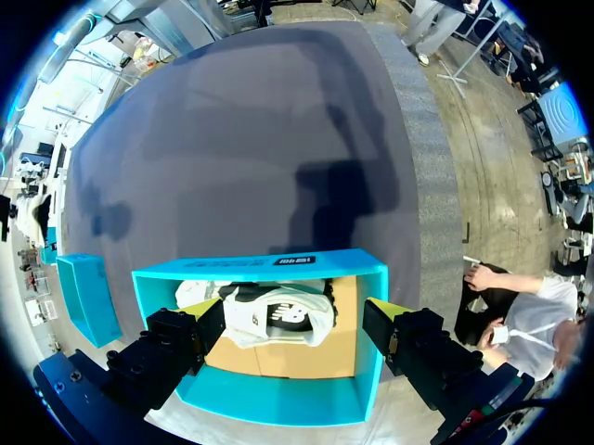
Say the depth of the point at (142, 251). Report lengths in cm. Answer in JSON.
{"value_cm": 38.6}
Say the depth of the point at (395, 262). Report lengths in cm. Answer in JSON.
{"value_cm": 32.1}
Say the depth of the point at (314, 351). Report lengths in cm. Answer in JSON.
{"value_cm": 33.4}
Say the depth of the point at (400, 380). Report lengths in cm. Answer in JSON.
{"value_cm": 31.2}
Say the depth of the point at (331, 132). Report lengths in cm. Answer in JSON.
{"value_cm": 33.1}
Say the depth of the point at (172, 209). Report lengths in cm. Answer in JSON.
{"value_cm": 37.1}
